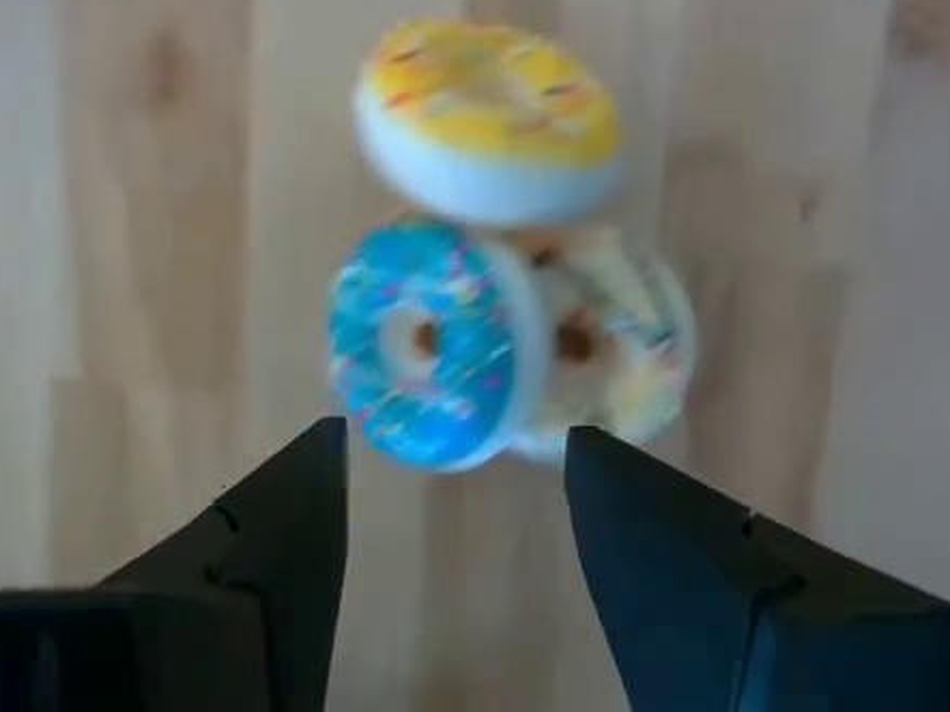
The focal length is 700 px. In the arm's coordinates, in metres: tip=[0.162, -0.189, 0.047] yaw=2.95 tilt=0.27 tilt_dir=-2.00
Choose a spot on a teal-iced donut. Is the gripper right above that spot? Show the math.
Teal-iced donut: at (420, 347)
Going straight down, the gripper lands at: (451, 424)
Gap right in the image ≈ -0.006 m
Gap up in the image ≈ 0.014 m
Image right, in the arm's axes = (cos(yaw), sin(yaw)) = (cos(2.95), sin(2.95)) = (-0.982, 0.190)
Image up, in the arm's axes = (-sin(yaw), cos(yaw)) = (-0.190, -0.982)
Move = gap right × image right + gap up × image up = -0.006 × (-0.982, 0.190) + 0.014 × (-0.190, -0.982) = (0.003, -0.015) m
Goal = tip + move = (0.162, -0.189) + (0.003, -0.015) = (0.165, -0.204) m
Length of the move = √(0.003² + (-0.015)²) = 0.015 m
Lined up (within 0.02 m)? 0.015 < 0.02, so yes
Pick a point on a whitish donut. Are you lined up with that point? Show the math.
Whitish donut: at (622, 340)
Going straight down, the gripper lands at: (451, 424)
Gap right in the image ≈ 0.037 m
Gap up in the image ≈ 0.014 m
Image right, in the arm's axes = (cos(yaw), sin(yaw)) = (cos(2.95), sin(2.95)) = (-0.982, 0.190)
Image up, in the arm's axes = (-sin(yaw), cos(yaw)) = (-0.190, -0.982)
Move = gap right × image right + gap up × image up = 0.037 × (-0.982, 0.190) + 0.014 × (-0.190, -0.982) = (-0.039, -0.007) m
Goal = tip + move = (0.162, -0.189) + (-0.039, -0.007) = (0.123, -0.196) m
Length of the move = √((-0.039)² + (-0.007)²) = 0.040 m
Lined up (within 0.02 m)? 0.040 ≥ 0.02, so no
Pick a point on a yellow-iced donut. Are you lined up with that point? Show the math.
Yellow-iced donut: at (488, 119)
Going straight down, the gripper lands at: (451, 424)
Gap right in the image ≈ 0.007 m
Gap up in the image ≈ 0.056 m
Image right, in the arm's axes = (cos(yaw), sin(yaw)) = (cos(2.95), sin(2.95)) = (-0.982, 0.190)
Image up, in the arm's axes = (-sin(yaw), cos(yaw)) = (-0.190, -0.982)
Move = gap right × image right + gap up × image up = 0.007 × (-0.982, 0.190) + 0.056 × (-0.190, -0.982) = (-0.018, -0.054) m
Goal = tip + move = (0.162, -0.189) + (-0.018, -0.054) = (0.144, -0.243) m
Length of the move = √((-0.018)² + (-0.054)²) = 0.057 m
Lined up (within 0.02 m)? 0.057 ≥ 0.02, so no
